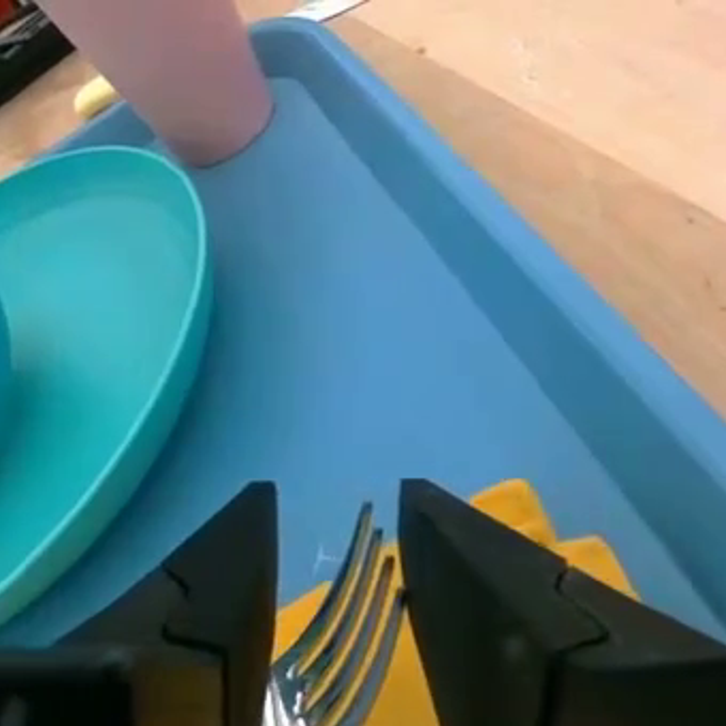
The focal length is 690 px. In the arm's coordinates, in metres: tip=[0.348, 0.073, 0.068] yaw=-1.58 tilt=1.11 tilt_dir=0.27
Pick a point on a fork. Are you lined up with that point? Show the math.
Fork: at (329, 671)
Going straight down, the gripper lands at: (468, 643)
Error right in the image ~ -0.025 m
Error up in the image ~ -0.009 m
Image right, in the arm's axes = (cos(yaw), sin(yaw)) = (cos(-1.58), sin(-1.58)) = (-0.009, -1.000)
Image up, in the arm's axes = (-sin(yaw), cos(yaw)) = (1.000, -0.009)
Move = error right * image right + error up * image up = -0.025 * (-0.009, -1.000) + (-0.009) * (1.000, -0.009) = (-0.009, 0.025) m
Goal = tip + move = (0.348, 0.073) + (-0.009, 0.025) = (0.339, 0.098) m
Length of the move = sqrt((-0.009)**2 + 0.025**2) = 0.027 m
Lined up (within 0.02 m)? 0.027 >= 0.02, so no
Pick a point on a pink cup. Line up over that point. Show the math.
Pink cup: at (167, 45)
Going straight down, the gripper lands at: (468, 643)
Error right in the image ~ -0.064 m
Error up in the image ~ 0.234 m
Image right, in the arm's axes = (cos(yaw), sin(yaw)) = (cos(-1.58), sin(-1.58)) = (-0.009, -1.000)
Image up, in the arm's axes = (-sin(yaw), cos(yaw)) = (1.000, -0.009)
Move = error right * image right + error up * image up = -0.064 * (-0.009, -1.000) + 0.234 * (1.000, -0.009) = (0.235, 0.062) m
Goal = tip + move = (0.348, 0.073) + (0.235, 0.062) = (0.583, 0.135) m
Length of the move = sqrt(0.235**2 + 0.062**2) = 0.243 m
Lined up before the move (within 0.02 m)? 0.243 >= 0.02, so no
